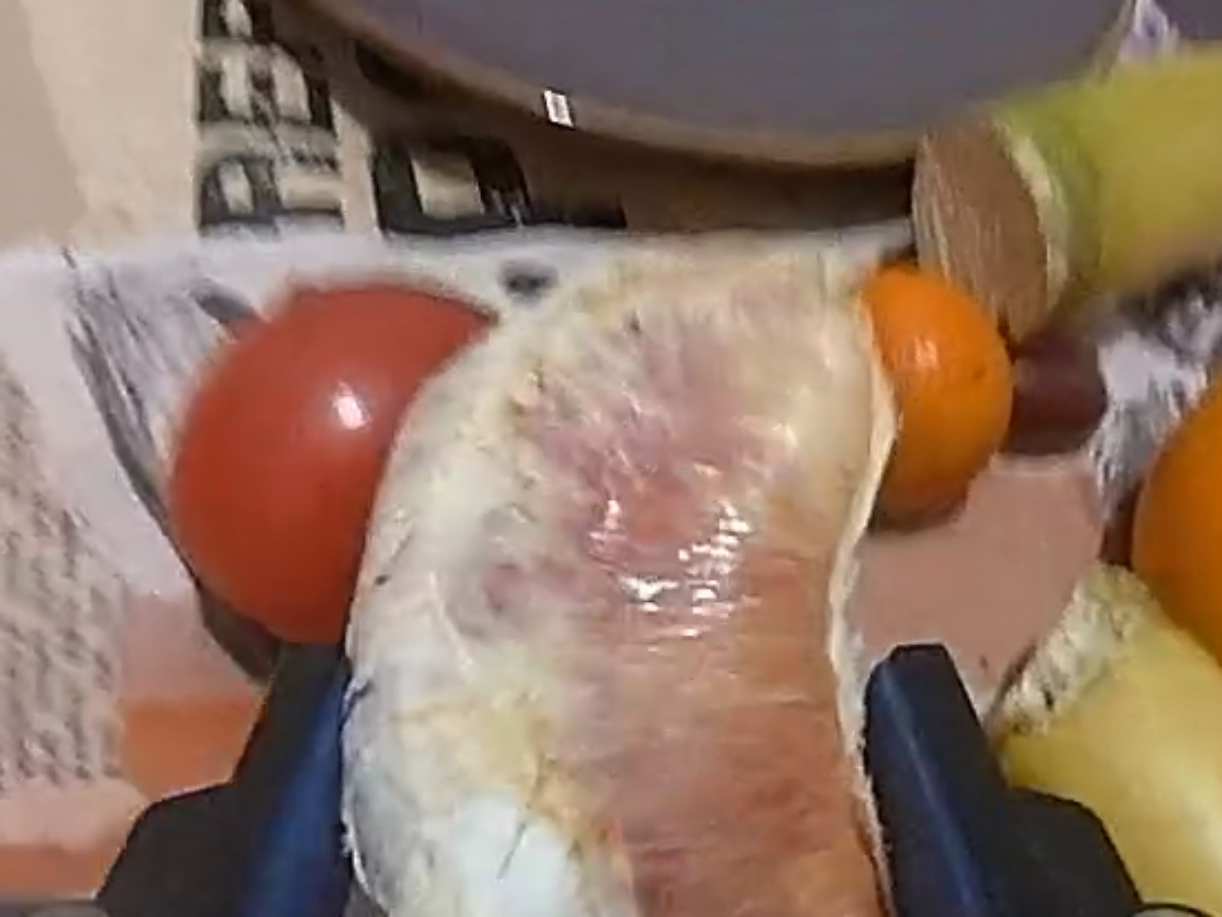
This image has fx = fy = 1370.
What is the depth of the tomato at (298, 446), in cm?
15.5
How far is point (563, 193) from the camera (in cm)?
22.1
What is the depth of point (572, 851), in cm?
9.4
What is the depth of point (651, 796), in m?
0.10
